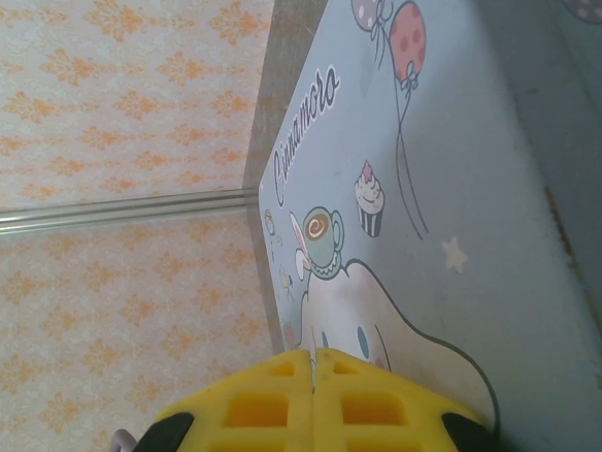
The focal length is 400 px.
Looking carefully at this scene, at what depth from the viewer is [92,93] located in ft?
1.665

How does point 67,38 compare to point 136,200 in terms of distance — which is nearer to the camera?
point 67,38

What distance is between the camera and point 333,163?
0.382ft

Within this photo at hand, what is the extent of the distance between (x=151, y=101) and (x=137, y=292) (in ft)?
1.194

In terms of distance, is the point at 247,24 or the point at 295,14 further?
the point at 247,24

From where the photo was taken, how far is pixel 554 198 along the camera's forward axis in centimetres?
5.4

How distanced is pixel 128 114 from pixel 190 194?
263 millimetres

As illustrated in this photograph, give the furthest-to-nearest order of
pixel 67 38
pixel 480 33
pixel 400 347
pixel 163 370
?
pixel 163 370 → pixel 67 38 → pixel 400 347 → pixel 480 33

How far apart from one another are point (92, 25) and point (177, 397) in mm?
569

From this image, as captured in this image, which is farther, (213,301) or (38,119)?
(213,301)

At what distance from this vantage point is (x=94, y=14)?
16.12 inches

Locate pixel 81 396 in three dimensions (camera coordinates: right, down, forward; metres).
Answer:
(-0.354, 0.276, 0.667)

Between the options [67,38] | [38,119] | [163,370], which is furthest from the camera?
[163,370]

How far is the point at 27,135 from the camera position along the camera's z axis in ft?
1.827

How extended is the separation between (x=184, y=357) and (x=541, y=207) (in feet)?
2.442

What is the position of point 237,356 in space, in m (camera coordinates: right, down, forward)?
(-0.114, 0.235, 0.738)

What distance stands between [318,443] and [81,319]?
76.5 centimetres

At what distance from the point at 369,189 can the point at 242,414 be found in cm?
5.6

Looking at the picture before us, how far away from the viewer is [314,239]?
0.137m

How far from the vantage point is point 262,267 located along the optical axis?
0.666 meters

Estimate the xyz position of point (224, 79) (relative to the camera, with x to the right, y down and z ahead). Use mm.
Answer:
(-101, -193, 530)

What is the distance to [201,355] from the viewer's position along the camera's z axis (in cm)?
72.7

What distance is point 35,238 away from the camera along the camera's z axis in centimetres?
74.2
